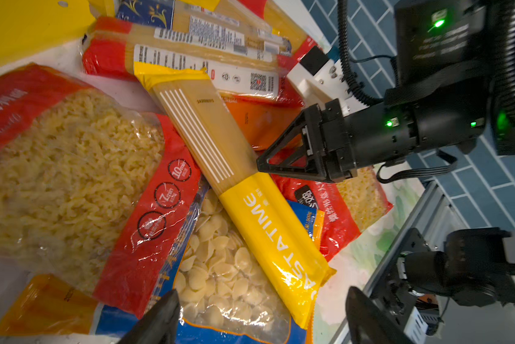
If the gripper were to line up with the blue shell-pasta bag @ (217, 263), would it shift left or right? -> Left
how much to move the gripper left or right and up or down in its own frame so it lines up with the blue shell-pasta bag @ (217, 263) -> 4.3 cm to the left, 8.0 cm down
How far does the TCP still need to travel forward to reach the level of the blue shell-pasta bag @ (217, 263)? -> About 9.1 cm
